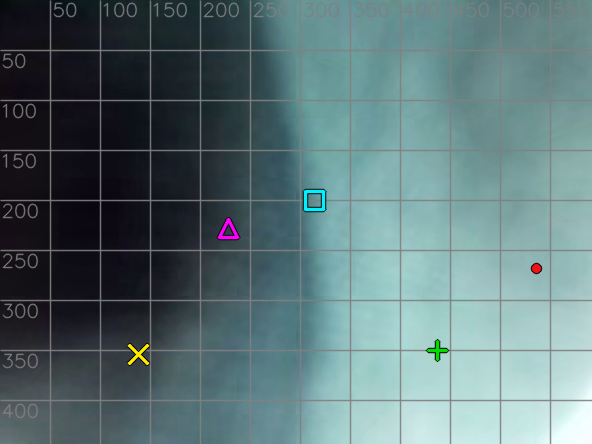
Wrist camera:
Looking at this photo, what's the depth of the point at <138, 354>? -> Approx. 76 millimeters.
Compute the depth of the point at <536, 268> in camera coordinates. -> Approx. 72 millimeters.
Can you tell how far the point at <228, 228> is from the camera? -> Approx. 79 millimeters.
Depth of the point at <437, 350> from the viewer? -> Approx. 74 millimeters.
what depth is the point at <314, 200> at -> Approx. 84 millimeters.
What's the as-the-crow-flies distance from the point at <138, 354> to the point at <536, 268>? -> Approx. 107 millimeters.
